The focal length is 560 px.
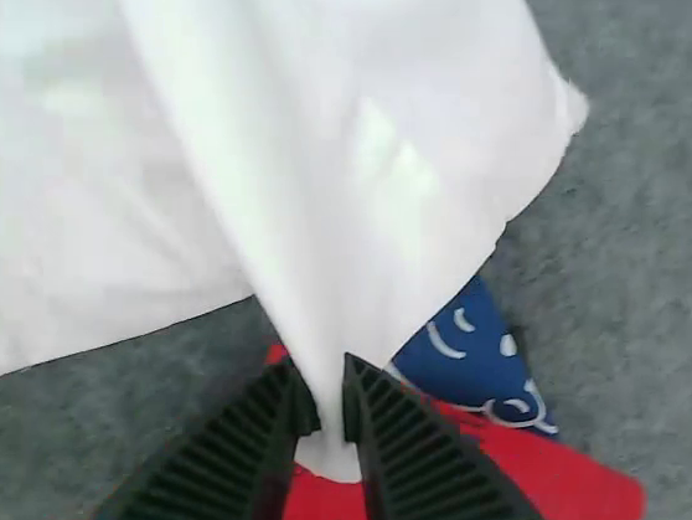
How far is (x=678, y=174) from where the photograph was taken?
271mm

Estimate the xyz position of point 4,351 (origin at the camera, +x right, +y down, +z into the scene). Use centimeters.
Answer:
(-12.2, 3.3, 20.6)

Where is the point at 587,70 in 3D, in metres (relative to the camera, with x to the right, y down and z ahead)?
(0.105, -0.083, 0.243)

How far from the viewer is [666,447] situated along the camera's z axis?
12.74 inches

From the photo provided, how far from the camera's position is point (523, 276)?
0.263 m

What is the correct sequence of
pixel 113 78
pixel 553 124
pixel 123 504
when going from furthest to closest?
1. pixel 553 124
2. pixel 113 78
3. pixel 123 504

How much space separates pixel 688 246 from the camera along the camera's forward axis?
11.24 inches

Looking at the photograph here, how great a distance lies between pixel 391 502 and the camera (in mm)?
86

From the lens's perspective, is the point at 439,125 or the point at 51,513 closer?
the point at 439,125

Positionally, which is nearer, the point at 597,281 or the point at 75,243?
the point at 75,243

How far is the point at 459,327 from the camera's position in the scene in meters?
0.234

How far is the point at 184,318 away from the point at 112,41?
0.101 m

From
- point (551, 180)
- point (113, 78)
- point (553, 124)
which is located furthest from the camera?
point (551, 180)

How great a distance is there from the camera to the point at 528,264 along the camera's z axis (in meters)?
0.262

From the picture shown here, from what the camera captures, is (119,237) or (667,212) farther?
(667,212)

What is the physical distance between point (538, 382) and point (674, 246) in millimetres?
99

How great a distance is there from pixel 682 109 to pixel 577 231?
0.249ft

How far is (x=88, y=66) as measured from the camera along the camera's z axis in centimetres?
18.3

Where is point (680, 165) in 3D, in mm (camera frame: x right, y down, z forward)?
(164, -46, 270)

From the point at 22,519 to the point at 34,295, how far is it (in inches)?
4.30

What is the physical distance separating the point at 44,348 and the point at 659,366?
30.1cm

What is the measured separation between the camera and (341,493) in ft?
0.705
